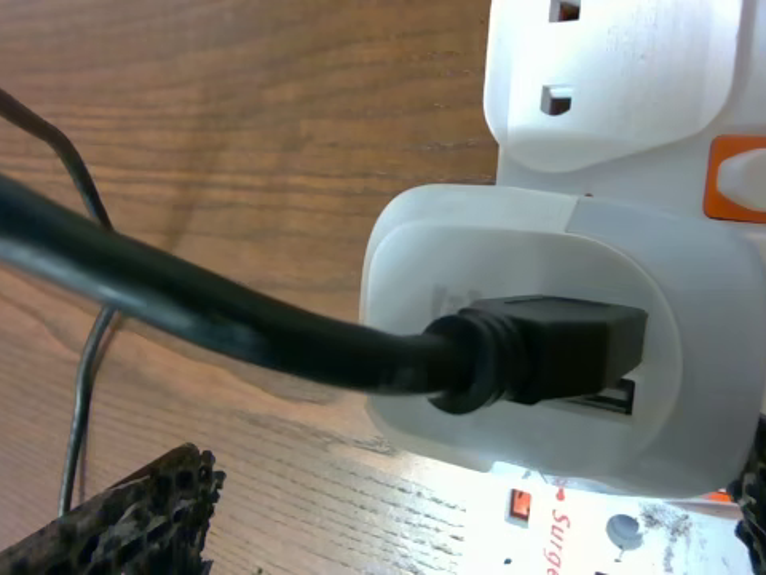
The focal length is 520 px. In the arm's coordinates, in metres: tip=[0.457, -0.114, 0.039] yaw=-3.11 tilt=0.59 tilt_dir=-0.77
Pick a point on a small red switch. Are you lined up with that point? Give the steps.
Small red switch: at (519, 503)
Where the gripper would land: (447, 475)
Error right in the picture ≈ 0.006 m
Error up in the picture ≈ -0.015 m
Picture right, in the arm's axes = (cos(yaw), sin(yaw)) = (cos(-3.11), sin(-3.11)) = (-1.000, -0.032)
Picture up, in the arm's axes = (-sin(yaw), cos(yaw)) = (0.032, -1.000)
Move = error right · picture right + error up · picture up = 0.006 · (-1.000, -0.032) + (-0.015) · (0.032, -1.000) = (-0.006, 0.015) m
Target = tip + move = (0.457, -0.114) + (-0.006, 0.015) = (0.451, -0.099) m
Length of the move = √((-0.006)² + 0.015²) = 0.016 m
Lined up (within 0.02 m)? 0.016 < 0.02, so yes
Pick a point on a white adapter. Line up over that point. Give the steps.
White adapter: at (722, 336)
Where the gripper would land: (447, 475)
Error right in the picture ≈ 0.044 m
Error up in the picture ≈ 0.029 m
Picture right, in the arm's axes = (cos(yaw), sin(yaw)) = (cos(-3.11), sin(-3.11)) = (-1.000, -0.032)
Picture up, in the arm's axes = (-sin(yaw), cos(yaw)) = (0.032, -1.000)
Move = error right · picture right + error up · picture up = 0.044 · (-1.000, -0.032) + 0.029 · (0.032, -1.000) = (-0.043, -0.030) m
Target = tip + move = (0.457, -0.114) + (-0.043, -0.030) = (0.414, -0.144) m
Length of the move = √((-0.043)² + (-0.030)²) = 0.052 m
Lined up before the move (within 0.02 m)? 0.052 ≥ 0.02, so no
